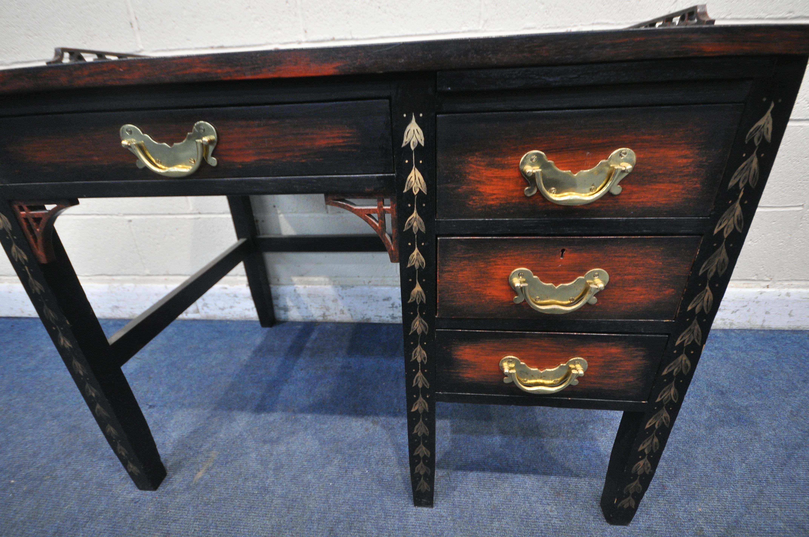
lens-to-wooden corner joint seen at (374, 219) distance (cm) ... 68.4
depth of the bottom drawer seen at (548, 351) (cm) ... 71.5
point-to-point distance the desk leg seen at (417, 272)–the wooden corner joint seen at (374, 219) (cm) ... 10.8
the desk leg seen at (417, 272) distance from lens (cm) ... 66.7
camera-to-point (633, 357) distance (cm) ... 69.4
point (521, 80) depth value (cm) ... 54.5
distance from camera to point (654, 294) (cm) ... 64.4
